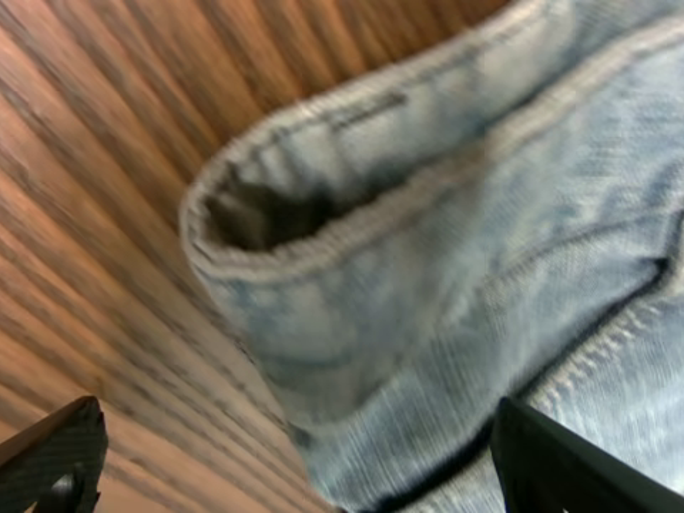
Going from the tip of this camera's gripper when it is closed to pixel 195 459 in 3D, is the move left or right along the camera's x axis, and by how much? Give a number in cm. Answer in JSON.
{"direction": "left", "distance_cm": 2.9}

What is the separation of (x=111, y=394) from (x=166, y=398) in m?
0.012

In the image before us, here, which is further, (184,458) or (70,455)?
(184,458)

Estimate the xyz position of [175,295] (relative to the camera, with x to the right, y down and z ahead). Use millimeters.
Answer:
(-33, 8, 90)

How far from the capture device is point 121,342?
92mm

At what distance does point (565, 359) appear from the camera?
12.0 centimetres

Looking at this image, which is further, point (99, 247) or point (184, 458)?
point (184, 458)

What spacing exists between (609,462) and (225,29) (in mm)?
86

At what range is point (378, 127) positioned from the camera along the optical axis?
7.8cm

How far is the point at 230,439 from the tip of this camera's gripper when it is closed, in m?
0.034

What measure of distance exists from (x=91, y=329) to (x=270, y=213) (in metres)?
0.045

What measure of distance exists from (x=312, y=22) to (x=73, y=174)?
0.150 ft

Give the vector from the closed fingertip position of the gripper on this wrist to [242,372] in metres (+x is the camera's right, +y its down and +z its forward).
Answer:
(-0.014, -0.007, 0.012)

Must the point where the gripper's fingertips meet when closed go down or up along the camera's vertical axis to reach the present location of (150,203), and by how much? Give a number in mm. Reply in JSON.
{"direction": "up", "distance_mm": 43}

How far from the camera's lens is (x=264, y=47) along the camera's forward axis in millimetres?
71

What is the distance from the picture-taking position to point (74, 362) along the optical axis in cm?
9.2

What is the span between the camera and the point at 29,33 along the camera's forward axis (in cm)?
6.1

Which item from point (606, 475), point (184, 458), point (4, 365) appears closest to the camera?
point (606, 475)

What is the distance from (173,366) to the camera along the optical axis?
0.100 m

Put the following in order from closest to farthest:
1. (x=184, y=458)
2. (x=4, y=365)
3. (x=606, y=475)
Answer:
1. (x=606, y=475)
2. (x=4, y=365)
3. (x=184, y=458)

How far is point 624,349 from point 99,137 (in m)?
0.127

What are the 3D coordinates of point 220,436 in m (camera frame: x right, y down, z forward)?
(-0.031, 0.046, 0.116)

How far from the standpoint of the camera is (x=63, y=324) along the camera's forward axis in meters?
0.086

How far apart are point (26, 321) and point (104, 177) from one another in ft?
0.113

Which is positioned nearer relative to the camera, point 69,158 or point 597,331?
point 69,158

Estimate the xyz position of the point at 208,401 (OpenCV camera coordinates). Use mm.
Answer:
(-32, 35, 109)

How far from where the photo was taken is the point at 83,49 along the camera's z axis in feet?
0.209
